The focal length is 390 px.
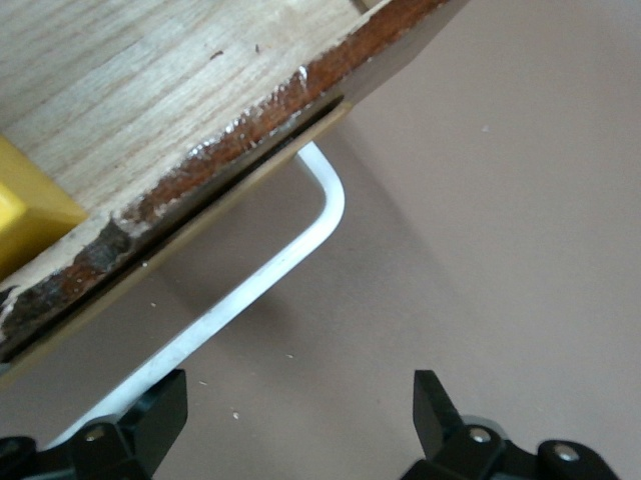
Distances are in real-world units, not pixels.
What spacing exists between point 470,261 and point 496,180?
7.0 centimetres

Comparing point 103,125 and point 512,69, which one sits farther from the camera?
point 512,69

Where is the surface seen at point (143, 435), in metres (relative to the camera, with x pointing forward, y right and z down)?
(0.120, -0.056, 0.060)

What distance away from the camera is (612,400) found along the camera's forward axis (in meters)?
0.323

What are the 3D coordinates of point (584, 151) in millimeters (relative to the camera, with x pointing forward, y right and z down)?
(329, 223, -80)

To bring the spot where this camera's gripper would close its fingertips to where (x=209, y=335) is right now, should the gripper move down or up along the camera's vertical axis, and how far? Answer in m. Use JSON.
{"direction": "up", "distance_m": 0.030}

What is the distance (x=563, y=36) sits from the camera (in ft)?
1.083

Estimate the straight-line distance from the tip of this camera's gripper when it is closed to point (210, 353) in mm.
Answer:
127

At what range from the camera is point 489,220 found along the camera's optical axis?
1.020 feet

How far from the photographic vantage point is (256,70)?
170mm

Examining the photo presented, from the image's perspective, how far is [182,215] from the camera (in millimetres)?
121

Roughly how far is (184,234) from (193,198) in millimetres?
27

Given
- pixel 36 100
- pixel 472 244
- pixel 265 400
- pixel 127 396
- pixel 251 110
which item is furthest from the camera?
pixel 472 244

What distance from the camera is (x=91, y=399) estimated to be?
0.840 feet

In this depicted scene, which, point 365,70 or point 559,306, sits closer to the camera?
point 365,70

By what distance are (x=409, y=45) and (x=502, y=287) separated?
0.233m

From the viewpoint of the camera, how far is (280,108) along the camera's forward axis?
0.344ft

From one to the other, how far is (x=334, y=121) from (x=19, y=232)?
0.109 metres

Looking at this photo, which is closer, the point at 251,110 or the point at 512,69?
the point at 251,110

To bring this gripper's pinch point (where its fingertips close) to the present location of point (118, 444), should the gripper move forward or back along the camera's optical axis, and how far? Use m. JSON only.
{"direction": "back", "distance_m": 0.057}

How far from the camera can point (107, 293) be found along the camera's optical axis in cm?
12.7

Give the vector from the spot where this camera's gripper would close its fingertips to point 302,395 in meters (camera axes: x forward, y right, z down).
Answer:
(0.115, -0.005, 0.047)

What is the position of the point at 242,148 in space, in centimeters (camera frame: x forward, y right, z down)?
(10.5, -2.2, -2.6)

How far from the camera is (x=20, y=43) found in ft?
0.526

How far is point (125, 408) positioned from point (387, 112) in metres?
0.260

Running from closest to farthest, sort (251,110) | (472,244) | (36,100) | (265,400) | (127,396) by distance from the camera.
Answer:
(251,110)
(127,396)
(36,100)
(265,400)
(472,244)

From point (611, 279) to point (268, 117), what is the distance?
1.145ft
